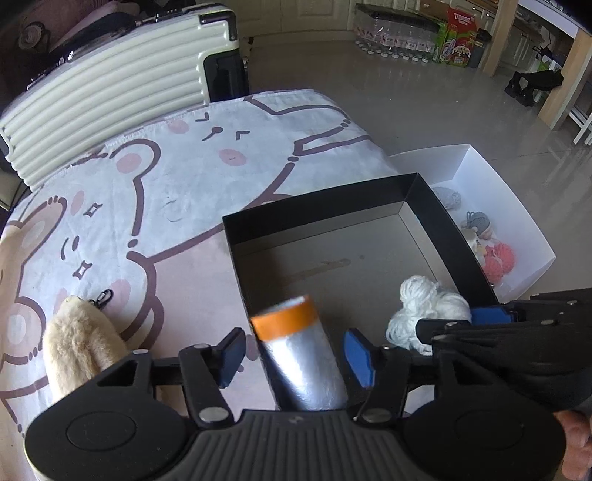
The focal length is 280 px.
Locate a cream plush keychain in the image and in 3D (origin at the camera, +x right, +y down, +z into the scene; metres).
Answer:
[77,344], at (-0.180, 0.060, 0.170)

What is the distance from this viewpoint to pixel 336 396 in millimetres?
141

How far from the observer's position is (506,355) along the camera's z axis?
80mm

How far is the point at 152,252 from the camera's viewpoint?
0.942ft

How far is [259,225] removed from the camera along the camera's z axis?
248 millimetres

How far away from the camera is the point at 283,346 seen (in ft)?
0.45

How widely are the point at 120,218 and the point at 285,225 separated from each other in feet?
0.76

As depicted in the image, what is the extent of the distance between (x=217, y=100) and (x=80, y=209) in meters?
0.30

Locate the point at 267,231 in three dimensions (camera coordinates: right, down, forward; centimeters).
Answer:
(-2.6, -3.7, 26.0)

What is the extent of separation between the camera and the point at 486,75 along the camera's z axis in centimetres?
106.0

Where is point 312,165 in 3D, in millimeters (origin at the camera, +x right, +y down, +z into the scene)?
(22, -140, 346)

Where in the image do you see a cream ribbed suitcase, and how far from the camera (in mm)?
(110, 92), 307 mm

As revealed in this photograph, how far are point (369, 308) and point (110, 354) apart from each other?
0.24 m

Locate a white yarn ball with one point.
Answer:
[425,307]

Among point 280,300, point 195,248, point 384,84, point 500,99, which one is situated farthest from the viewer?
point 500,99

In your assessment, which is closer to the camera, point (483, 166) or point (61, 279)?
point (61, 279)

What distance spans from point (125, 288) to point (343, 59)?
1.20m

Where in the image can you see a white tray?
[510, 199]

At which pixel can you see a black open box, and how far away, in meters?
(318,207), 0.253 meters

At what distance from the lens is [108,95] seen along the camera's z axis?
1.014ft

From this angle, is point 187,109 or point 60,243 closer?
point 60,243

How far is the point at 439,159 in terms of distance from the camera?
1.628 ft
